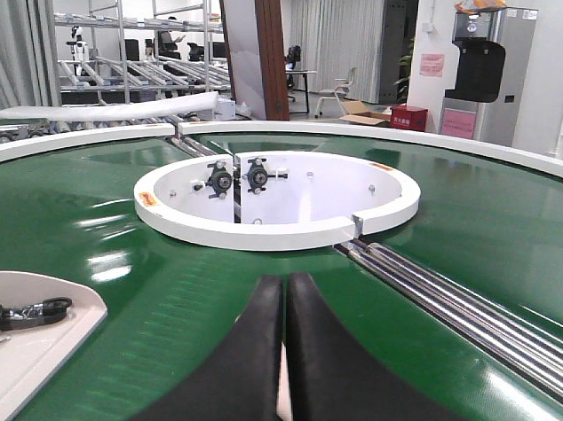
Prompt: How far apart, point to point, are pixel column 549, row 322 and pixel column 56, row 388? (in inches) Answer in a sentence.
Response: Pixel column 56, row 388 lies at a distance from pixel column 549, row 322 of about 23.5 inches.

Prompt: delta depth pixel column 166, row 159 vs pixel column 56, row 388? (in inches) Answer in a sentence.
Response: The depth of pixel column 166, row 159 exceeds that of pixel column 56, row 388 by 34.2 inches.

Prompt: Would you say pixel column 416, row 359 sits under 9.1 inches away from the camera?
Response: No.

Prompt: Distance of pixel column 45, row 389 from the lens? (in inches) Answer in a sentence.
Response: The picture puts pixel column 45, row 389 at a depth of 17.8 inches.

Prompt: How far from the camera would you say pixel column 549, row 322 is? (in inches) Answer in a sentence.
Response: In camera coordinates, pixel column 549, row 322 has a depth of 23.1 inches.

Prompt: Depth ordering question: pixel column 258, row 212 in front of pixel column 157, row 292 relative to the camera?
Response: No.

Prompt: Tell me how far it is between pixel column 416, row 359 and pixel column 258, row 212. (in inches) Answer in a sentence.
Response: The segment joining pixel column 416, row 359 and pixel column 258, row 212 has a length of 32.7 inches.

